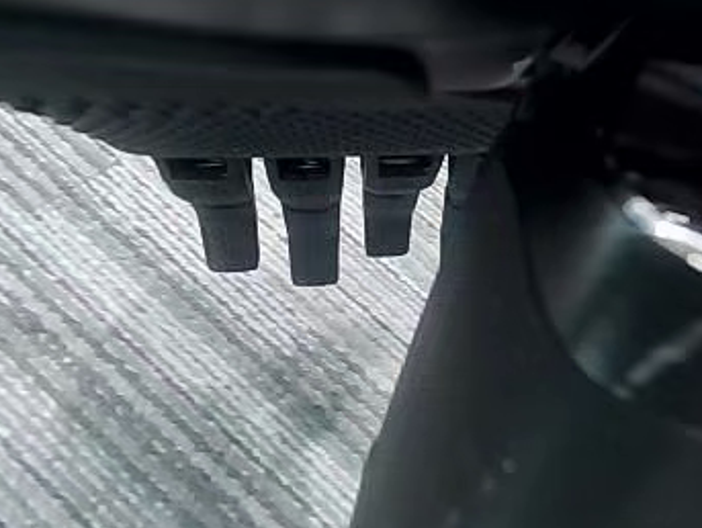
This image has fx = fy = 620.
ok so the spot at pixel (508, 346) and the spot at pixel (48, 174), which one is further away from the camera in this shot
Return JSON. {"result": "spot at pixel (48, 174)"}
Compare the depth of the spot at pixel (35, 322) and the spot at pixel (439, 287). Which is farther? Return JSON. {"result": "spot at pixel (35, 322)"}
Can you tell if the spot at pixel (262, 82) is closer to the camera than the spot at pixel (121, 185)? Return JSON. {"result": true}
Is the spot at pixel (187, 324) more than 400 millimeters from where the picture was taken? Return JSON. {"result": false}
